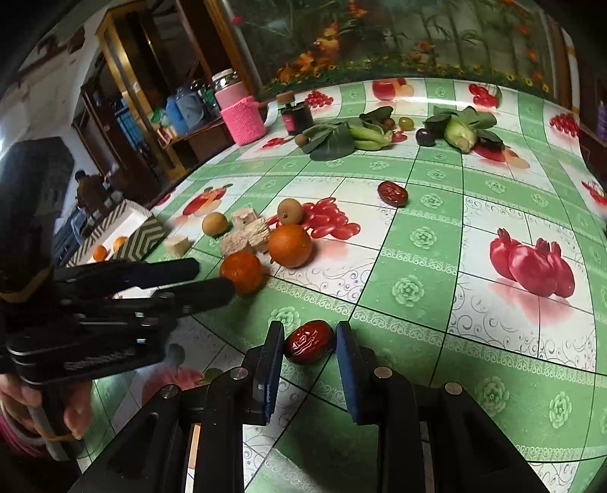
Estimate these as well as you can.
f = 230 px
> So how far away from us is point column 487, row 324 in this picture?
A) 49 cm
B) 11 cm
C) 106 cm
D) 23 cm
B) 11 cm
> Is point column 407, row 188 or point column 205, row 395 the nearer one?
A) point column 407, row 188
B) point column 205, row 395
B) point column 205, row 395
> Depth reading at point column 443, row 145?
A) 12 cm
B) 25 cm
B) 25 cm
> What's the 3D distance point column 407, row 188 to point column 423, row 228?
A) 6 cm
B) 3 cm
A) 6 cm
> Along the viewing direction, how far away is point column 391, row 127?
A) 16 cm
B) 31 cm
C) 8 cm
B) 31 cm
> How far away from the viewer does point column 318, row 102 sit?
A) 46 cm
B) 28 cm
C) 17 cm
A) 46 cm
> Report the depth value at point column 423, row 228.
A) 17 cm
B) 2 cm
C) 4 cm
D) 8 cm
A) 17 cm
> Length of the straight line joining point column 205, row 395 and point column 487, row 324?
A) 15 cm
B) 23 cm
A) 15 cm
